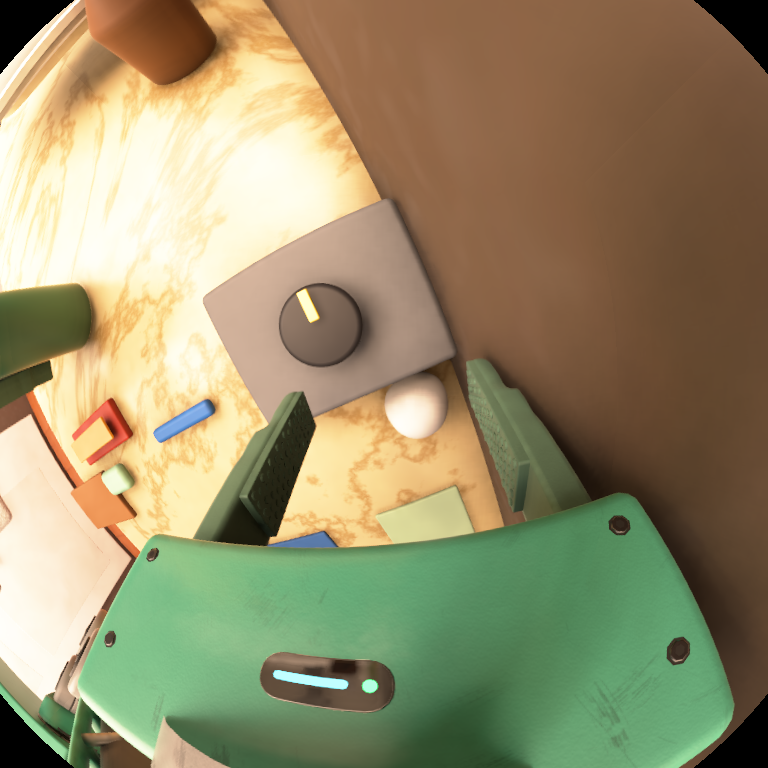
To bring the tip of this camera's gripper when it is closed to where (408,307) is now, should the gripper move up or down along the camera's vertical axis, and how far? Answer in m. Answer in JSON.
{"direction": "up", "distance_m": 0.050}

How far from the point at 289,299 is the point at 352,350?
0.149ft

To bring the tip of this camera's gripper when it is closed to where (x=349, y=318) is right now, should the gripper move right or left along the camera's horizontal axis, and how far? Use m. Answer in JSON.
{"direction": "left", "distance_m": 0.020}

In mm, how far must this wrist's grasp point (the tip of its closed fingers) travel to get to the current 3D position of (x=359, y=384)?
46

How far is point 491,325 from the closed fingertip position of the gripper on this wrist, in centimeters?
6.2

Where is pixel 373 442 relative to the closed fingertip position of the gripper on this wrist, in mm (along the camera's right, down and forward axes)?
(-11, 48, 114)

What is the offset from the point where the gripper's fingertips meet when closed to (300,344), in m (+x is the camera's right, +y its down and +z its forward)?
(-0.048, -0.026, 0.014)

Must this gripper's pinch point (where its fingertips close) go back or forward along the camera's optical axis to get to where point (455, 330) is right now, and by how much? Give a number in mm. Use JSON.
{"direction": "forward", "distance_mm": 24}

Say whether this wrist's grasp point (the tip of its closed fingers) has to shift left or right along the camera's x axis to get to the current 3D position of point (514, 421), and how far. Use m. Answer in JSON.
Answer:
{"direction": "right", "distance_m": 0.039}

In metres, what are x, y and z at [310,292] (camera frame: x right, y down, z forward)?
(-0.039, -0.049, 0.151)

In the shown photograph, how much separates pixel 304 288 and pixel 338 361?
4.5cm

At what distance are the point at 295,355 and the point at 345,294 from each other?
0.145ft

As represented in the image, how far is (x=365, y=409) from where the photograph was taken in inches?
9.82

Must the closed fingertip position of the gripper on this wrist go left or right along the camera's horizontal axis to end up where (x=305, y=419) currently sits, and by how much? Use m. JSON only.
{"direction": "left", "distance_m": 0.039}

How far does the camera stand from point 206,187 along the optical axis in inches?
7.00

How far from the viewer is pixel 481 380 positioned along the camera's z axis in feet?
0.37

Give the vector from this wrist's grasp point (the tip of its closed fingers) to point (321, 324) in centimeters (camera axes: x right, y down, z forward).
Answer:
(-3.5, -3.6, 1.1)

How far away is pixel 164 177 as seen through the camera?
0.551 feet

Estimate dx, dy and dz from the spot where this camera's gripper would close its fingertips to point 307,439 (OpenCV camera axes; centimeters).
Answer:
(-3.7, 2.2, -1.1)

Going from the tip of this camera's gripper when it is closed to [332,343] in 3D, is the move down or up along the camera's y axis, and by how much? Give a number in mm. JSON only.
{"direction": "up", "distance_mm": 26}
